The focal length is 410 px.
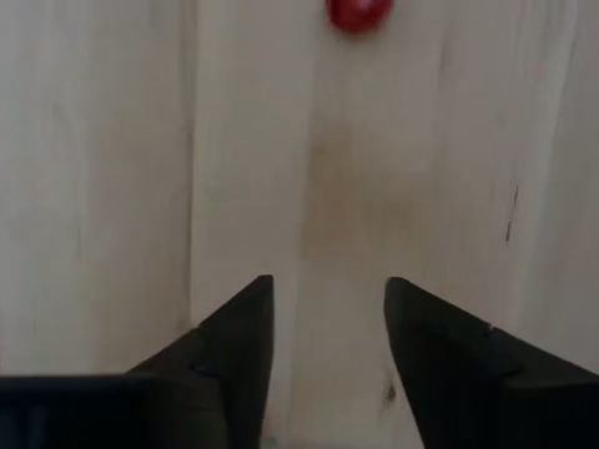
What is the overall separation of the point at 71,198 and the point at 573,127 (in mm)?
201

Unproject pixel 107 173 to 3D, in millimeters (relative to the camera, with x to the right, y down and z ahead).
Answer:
(-79, -21, 165)

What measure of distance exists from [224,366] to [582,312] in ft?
0.54

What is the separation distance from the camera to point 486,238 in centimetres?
16.2

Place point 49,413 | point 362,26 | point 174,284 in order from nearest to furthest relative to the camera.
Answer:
point 49,413
point 362,26
point 174,284

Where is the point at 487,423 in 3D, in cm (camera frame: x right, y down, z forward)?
(2.8, 3.0, 6.0)

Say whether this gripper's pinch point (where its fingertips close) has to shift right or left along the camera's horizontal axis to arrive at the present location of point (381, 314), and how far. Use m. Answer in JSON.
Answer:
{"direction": "right", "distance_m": 0.026}

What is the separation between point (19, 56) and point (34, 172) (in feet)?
0.15

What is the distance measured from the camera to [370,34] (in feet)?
0.49

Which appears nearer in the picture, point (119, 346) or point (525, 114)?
point (525, 114)

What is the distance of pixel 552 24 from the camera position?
0.15m

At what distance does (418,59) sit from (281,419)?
0.16 m

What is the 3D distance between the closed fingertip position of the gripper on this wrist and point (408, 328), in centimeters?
2.7

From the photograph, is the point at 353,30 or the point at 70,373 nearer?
the point at 353,30

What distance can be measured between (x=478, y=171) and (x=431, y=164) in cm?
1.9

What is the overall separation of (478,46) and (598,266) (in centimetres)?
9.9

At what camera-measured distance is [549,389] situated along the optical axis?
0.05m

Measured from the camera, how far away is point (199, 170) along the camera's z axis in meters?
0.16

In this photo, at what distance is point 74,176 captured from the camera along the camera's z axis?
0.17 metres

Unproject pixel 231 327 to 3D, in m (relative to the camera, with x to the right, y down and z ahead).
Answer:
(-0.013, 0.019, 0.075)

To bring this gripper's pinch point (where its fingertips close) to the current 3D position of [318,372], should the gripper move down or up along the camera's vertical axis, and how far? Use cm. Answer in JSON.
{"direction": "down", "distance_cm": 4.5}

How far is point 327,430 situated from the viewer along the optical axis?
0.592ft

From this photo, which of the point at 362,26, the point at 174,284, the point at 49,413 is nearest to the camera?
the point at 49,413

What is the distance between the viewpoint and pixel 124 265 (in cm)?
17.2

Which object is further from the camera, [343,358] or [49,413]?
[343,358]

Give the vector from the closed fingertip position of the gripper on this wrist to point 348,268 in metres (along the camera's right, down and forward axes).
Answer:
(0.012, -0.002, 0.058)

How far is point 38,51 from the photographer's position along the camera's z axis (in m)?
0.16
